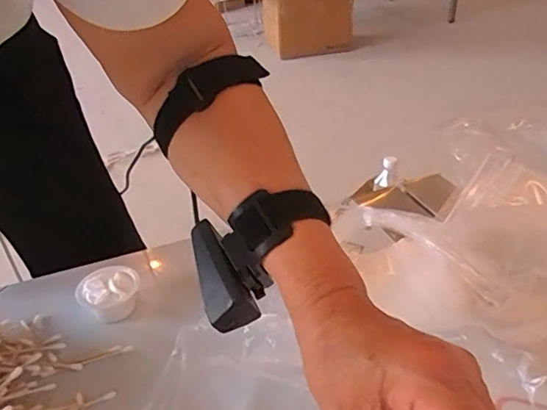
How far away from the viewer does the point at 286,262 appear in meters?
0.278

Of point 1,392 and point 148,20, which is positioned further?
point 1,392

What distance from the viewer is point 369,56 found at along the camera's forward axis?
236.3 cm

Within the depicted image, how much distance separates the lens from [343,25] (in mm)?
2362

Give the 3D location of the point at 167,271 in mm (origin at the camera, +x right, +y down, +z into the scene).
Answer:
(-105, 66, 500)

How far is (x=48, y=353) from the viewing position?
1.344 feet

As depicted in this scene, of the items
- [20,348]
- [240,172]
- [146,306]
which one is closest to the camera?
[240,172]

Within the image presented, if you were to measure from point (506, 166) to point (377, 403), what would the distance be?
42.9 cm

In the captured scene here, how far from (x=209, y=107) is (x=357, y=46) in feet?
7.354

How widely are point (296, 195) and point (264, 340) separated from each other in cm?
11.9

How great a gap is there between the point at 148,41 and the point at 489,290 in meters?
0.297

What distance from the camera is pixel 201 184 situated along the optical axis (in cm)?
33.1

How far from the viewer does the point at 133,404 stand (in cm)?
37.8

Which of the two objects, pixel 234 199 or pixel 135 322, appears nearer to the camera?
pixel 234 199

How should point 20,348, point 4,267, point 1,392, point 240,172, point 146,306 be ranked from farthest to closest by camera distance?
point 4,267 → point 146,306 → point 20,348 → point 1,392 → point 240,172

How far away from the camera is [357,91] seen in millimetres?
2379

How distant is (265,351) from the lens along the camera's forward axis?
0.357 meters

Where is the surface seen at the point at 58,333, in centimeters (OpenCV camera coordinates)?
(-19.0, 11.3, 44.2)

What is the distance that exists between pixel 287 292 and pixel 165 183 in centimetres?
110.3

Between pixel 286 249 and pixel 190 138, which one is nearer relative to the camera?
pixel 286 249

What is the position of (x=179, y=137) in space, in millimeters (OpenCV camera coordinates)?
(-61, -44, 328)

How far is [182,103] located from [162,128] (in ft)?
0.093

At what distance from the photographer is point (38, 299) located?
48.7 centimetres
